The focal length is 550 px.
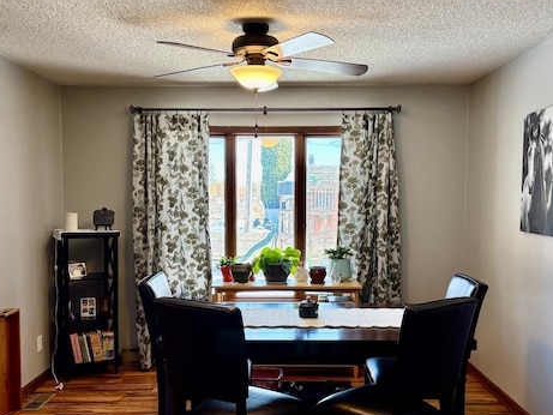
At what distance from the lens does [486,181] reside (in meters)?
4.15

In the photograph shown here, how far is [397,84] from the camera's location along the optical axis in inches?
181

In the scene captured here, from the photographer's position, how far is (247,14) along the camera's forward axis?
9.16 ft

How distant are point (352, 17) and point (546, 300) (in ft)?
6.28

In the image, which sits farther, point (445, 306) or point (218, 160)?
point (218, 160)

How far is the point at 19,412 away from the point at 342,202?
284cm

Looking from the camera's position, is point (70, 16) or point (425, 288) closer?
point (70, 16)

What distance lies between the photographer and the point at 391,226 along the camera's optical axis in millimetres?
4511

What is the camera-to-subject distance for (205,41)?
3327 millimetres

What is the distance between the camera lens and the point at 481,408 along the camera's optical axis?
358 centimetres

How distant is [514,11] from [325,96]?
2062 mm

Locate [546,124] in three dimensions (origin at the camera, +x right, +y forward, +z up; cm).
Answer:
(153, 313, 47)

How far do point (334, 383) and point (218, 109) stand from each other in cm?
246

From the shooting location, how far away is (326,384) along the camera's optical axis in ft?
10.8

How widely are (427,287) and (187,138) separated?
2.39 m

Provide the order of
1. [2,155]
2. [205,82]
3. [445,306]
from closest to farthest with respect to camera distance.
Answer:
[445,306] → [2,155] → [205,82]

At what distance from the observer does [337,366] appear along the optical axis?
4058 mm

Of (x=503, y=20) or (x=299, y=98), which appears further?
(x=299, y=98)

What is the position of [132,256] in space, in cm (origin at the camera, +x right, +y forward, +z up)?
(-123, 468, -42)

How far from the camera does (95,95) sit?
15.3 feet

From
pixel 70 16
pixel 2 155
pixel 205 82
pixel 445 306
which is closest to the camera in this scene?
pixel 445 306

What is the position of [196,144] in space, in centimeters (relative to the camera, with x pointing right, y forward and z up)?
(-67, 458, 52)

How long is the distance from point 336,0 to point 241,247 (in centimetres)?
261
